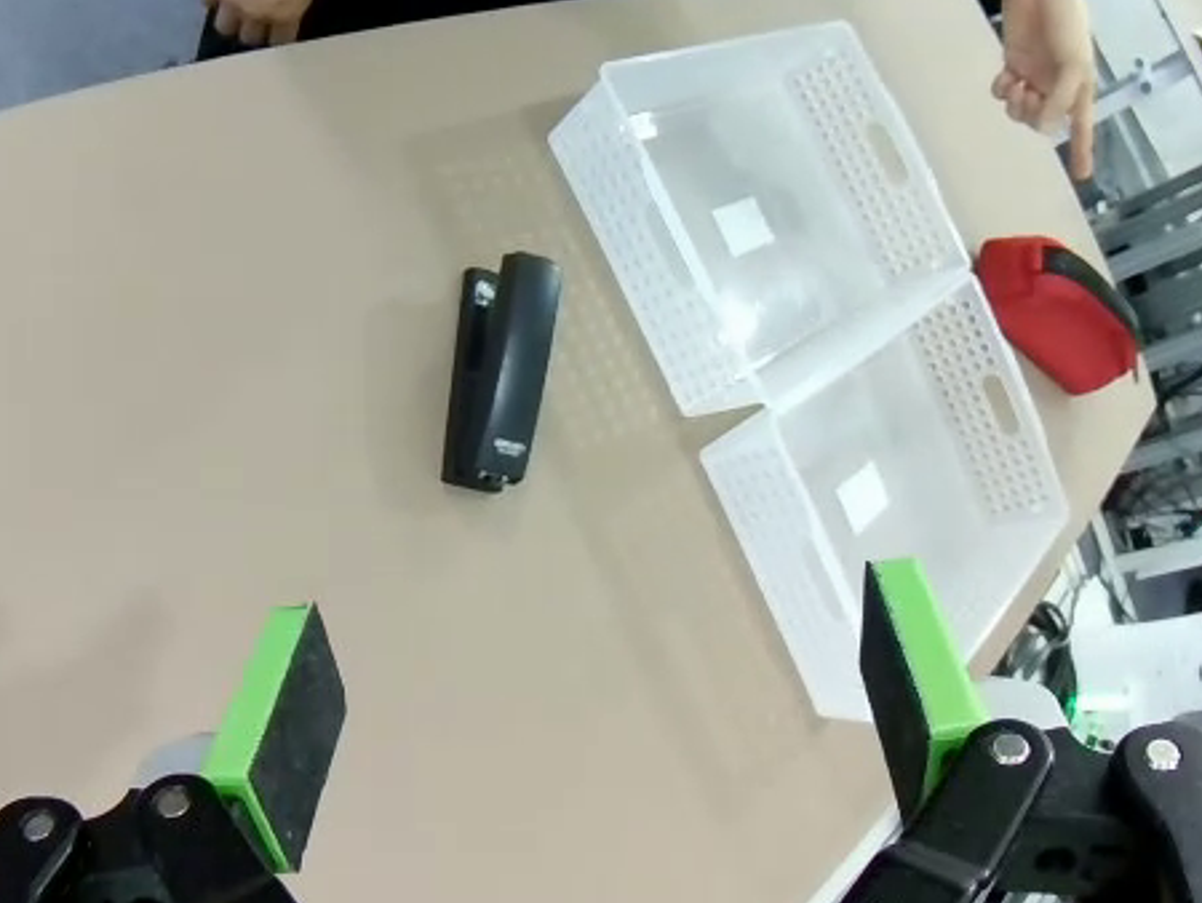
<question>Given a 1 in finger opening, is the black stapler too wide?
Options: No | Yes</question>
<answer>Yes</answer>
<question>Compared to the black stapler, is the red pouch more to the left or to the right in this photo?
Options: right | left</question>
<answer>right</answer>
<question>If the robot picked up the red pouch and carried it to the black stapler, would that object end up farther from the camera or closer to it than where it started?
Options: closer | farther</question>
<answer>closer</answer>
